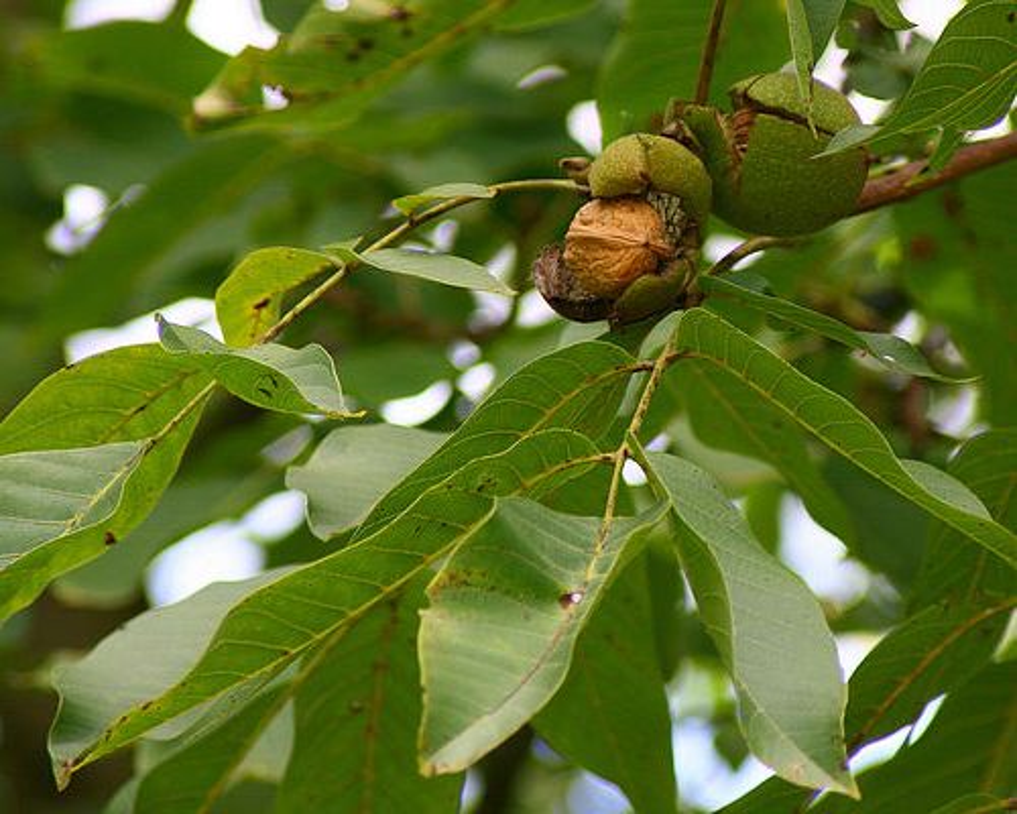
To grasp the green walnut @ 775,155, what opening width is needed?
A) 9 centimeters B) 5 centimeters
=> B
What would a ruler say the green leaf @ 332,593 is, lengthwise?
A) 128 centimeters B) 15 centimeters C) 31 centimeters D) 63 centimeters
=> B
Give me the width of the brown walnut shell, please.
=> 3 centimeters
